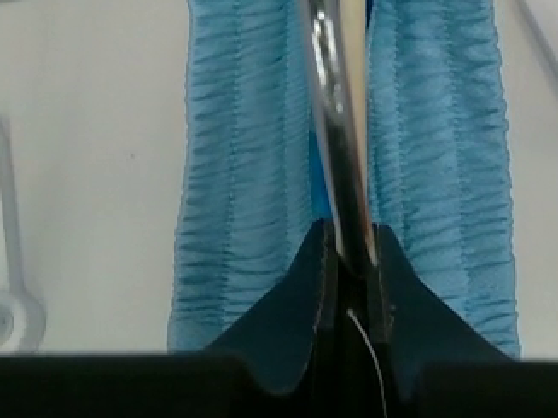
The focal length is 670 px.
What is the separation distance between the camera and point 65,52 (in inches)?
25.44

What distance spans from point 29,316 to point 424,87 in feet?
1.53

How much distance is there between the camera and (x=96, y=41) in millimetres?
643

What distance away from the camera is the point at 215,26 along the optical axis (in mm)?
169

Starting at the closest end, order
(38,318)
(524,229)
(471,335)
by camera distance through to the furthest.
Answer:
1. (471,335)
2. (524,229)
3. (38,318)

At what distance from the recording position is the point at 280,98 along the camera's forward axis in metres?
0.18

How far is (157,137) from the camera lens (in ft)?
1.99

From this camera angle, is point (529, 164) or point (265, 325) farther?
point (529, 164)

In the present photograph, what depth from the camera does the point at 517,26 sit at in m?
0.56

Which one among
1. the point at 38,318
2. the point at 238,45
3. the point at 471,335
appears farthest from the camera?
the point at 38,318

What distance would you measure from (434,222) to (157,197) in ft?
1.43

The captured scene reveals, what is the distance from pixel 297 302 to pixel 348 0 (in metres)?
0.07

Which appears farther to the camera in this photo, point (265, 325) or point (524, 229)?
point (524, 229)

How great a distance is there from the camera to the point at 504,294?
0.18 meters

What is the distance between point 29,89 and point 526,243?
1.532 ft

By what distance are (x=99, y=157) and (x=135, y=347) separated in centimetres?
16.9

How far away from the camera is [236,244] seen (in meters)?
0.18

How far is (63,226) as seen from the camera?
1.970 feet

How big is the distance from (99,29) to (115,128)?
10.5cm

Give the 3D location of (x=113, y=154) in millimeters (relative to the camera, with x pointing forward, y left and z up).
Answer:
(609, 145, 49)

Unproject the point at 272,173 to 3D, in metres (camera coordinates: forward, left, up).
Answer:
(0.177, 0.001, 0.010)

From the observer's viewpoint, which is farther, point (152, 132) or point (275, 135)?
point (152, 132)

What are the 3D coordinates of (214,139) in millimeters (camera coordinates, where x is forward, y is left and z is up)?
(175, 16, 18)
